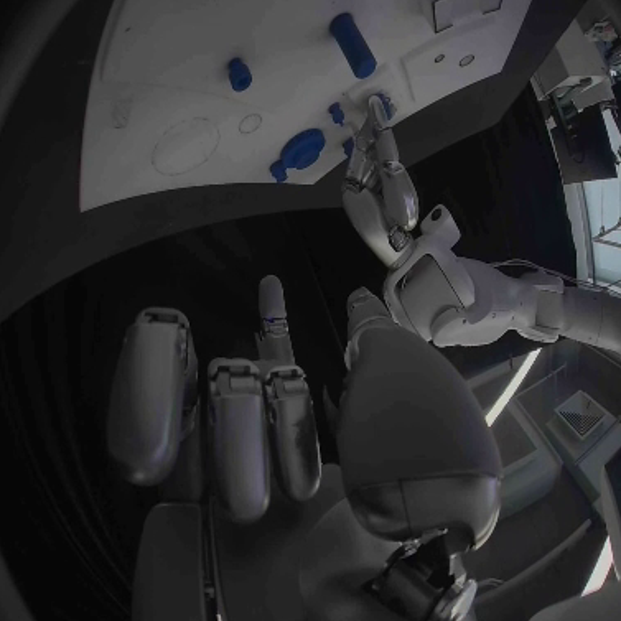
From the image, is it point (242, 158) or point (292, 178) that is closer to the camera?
point (242, 158)

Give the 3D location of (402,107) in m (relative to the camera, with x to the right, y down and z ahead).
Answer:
(0.129, -0.242, 0.260)

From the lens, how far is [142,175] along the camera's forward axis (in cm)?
15.0

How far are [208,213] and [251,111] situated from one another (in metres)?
0.172

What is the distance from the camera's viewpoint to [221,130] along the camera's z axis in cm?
16.8

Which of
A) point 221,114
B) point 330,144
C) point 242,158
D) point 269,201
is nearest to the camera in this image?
point 221,114

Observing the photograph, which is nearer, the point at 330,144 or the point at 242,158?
the point at 242,158

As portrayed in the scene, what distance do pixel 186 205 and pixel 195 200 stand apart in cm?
1.2

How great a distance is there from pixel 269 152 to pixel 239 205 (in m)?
0.121

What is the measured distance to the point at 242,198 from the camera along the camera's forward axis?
0.329m

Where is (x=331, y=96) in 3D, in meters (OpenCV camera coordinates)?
(0.020, -0.183, 0.196)

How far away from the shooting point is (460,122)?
1.260 ft

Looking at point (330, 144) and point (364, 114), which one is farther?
point (330, 144)

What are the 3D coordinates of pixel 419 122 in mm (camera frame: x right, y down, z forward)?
(200, -293, 338)

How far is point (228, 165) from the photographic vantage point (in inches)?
8.77

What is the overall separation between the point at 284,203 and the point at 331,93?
27.9 cm

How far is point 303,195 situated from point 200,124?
0.345 m

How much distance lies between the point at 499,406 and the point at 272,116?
5.487 feet

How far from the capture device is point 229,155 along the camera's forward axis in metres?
0.208

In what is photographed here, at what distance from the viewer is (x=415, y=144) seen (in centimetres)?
44.6

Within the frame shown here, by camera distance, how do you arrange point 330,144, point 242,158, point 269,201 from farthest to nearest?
point 269,201 > point 330,144 > point 242,158

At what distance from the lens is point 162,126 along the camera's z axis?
4.84 inches

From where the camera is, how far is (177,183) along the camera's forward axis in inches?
7.62
